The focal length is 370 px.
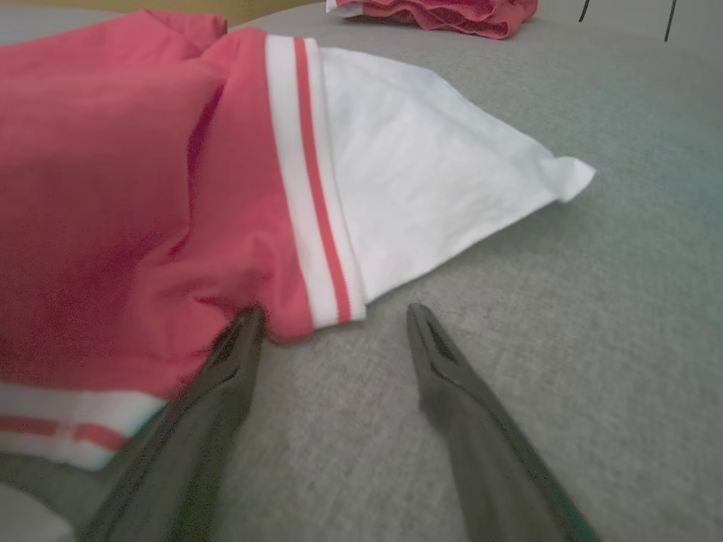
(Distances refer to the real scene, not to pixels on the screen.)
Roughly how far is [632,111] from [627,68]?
7.6cm

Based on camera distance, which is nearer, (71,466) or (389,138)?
(71,466)

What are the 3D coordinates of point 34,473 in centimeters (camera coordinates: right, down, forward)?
(-7.4, 4.6, 7.3)

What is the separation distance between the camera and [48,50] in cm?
15.7

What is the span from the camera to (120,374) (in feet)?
0.28

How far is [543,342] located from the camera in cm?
10.2

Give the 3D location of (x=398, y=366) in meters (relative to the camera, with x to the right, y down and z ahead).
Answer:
(0.009, 0.024, 0.094)

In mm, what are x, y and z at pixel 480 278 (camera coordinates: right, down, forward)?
(36, 2, 114)

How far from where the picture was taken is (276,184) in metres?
0.11

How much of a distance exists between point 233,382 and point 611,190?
0.16 meters

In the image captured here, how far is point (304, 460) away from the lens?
76 millimetres

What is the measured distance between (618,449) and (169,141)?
0.13m

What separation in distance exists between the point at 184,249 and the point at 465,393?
0.267 feet

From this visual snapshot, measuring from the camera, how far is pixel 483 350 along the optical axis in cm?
9.8

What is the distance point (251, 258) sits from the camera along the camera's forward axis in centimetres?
9.9

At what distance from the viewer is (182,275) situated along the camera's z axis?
0.09 meters

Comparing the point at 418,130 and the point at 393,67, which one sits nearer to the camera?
the point at 418,130

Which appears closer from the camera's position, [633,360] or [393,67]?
[633,360]

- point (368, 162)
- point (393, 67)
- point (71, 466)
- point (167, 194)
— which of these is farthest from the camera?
point (393, 67)

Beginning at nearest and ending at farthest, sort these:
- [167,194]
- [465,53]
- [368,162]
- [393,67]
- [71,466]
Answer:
[71,466] < [167,194] < [368,162] < [393,67] < [465,53]

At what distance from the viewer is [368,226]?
114mm

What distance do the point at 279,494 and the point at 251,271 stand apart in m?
0.05
